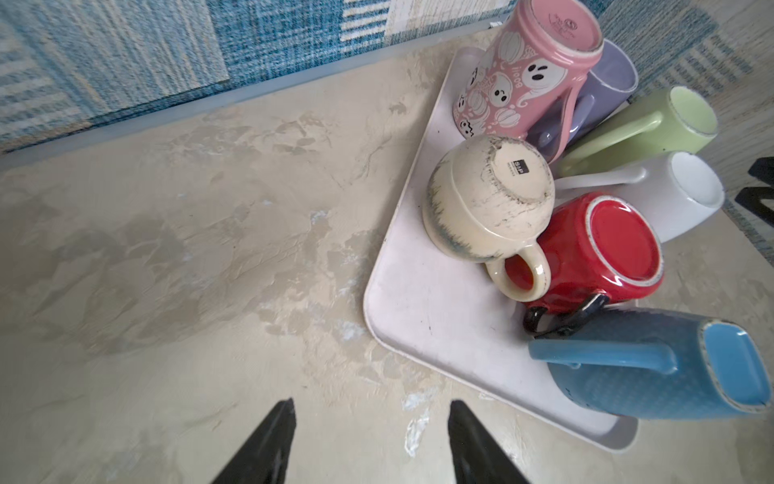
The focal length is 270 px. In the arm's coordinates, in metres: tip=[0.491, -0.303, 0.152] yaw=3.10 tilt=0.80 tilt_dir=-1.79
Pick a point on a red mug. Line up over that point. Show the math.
Red mug: at (600, 246)
Going straight down, the gripper lands at: (338, 356)
Gap right in the image ≈ 0.186 m
Gap up in the image ≈ 0.073 m
Image right, in the arm's axes = (cos(yaw), sin(yaw)) = (cos(3.10), sin(3.10)) = (-0.999, 0.042)
Image up, in the arm's axes = (-sin(yaw), cos(yaw)) = (-0.042, -0.999)
Move = gap right × image right + gap up × image up = 0.186 × (-0.999, 0.042) + 0.073 × (-0.042, -0.999) = (-0.189, -0.065) m
Target = tip + move = (0.491, -0.303) + (-0.189, -0.065) = (0.302, -0.368) m
Distance to move = √((-0.189)² + (-0.065)²) = 0.200 m
Already lined up (within 0.02 m)? 0.200 ≥ 0.02, so no
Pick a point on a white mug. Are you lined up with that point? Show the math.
White mug: at (670, 185)
Going straight down, the gripper lands at: (338, 356)
Gap right in the image ≈ 0.255 m
Gap up in the image ≈ 0.120 m
Image right, in the arm's axes = (cos(yaw), sin(yaw)) = (cos(3.10), sin(3.10)) = (-0.999, 0.042)
Image up, in the arm's axes = (-sin(yaw), cos(yaw)) = (-0.042, -0.999)
Move = gap right × image right + gap up × image up = 0.255 × (-0.999, 0.042) + 0.120 × (-0.042, -0.999) = (-0.260, -0.109) m
Target = tip + move = (0.491, -0.303) + (-0.260, -0.109) = (0.231, -0.412) m
Distance to move = √((-0.260)² + (-0.109)²) = 0.282 m
Lined up (within 0.02 m)? 0.282 ≥ 0.02, so no
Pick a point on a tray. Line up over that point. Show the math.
Tray: at (439, 315)
Going straight down, the gripper lands at: (338, 356)
Gap right in the image ≈ 0.090 m
Gap up in the image ≈ 0.031 m
Image right, in the arm's axes = (cos(yaw), sin(yaw)) = (cos(3.10), sin(3.10)) = (-0.999, 0.042)
Image up, in the arm's axes = (-sin(yaw), cos(yaw)) = (-0.042, -0.999)
Move = gap right × image right + gap up × image up = 0.090 × (-0.999, 0.042) + 0.031 × (-0.042, -0.999) = (-0.091, -0.027) m
Target = tip + move = (0.491, -0.303) + (-0.091, -0.027) = (0.400, -0.330) m
Distance to move = √((-0.091)² + (-0.027)²) = 0.095 m
Already lined up (within 0.02 m)? 0.095 ≥ 0.02, so no
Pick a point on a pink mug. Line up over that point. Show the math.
Pink mug: at (544, 53)
Going straight down, the gripper lands at: (338, 356)
Gap right in the image ≈ 0.153 m
Gap up in the image ≈ 0.219 m
Image right, in the arm's axes = (cos(yaw), sin(yaw)) = (cos(3.10), sin(3.10)) = (-0.999, 0.042)
Image up, in the arm's axes = (-sin(yaw), cos(yaw)) = (-0.042, -0.999)
Move = gap right × image right + gap up × image up = 0.153 × (-0.999, 0.042) + 0.219 × (-0.042, -0.999) = (-0.162, -0.212) m
Target = tip + move = (0.491, -0.303) + (-0.162, -0.212) = (0.329, -0.515) m
Distance to move = √((-0.162)² + (-0.212)²) = 0.267 m
Already lined up (within 0.02 m)? 0.267 ≥ 0.02, so no
